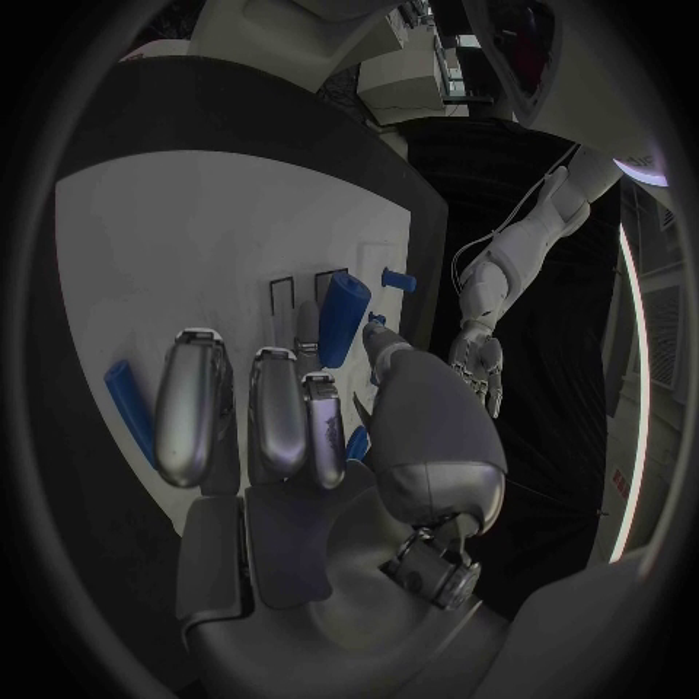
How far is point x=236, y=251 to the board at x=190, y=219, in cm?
Estimated: 3.1 centimeters.
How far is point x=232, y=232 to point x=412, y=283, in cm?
Estimated: 19.4 centimeters.
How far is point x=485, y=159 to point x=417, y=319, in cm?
Estimated: 113.0 centimeters.
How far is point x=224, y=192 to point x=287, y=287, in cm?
Estimated: 6.7 centimeters.
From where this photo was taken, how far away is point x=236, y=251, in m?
0.100 meters from the camera.
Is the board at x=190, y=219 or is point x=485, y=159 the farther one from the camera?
I'd go with point x=485, y=159.
